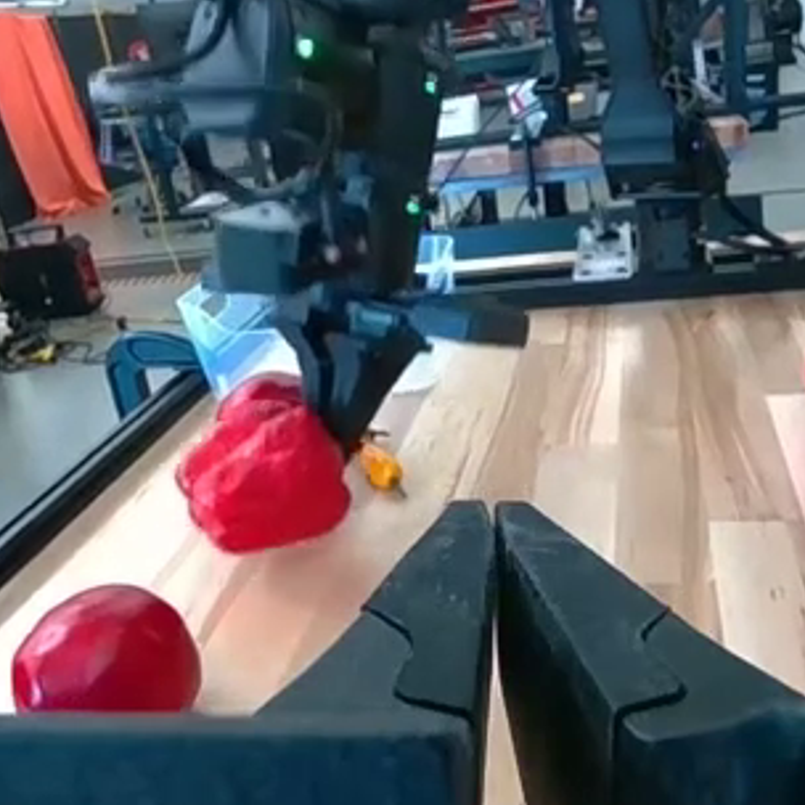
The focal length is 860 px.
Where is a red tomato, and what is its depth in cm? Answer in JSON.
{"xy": [104, 658], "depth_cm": 30.4}
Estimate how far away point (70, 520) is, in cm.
51.3
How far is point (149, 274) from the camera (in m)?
4.734
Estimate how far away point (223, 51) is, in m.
0.361
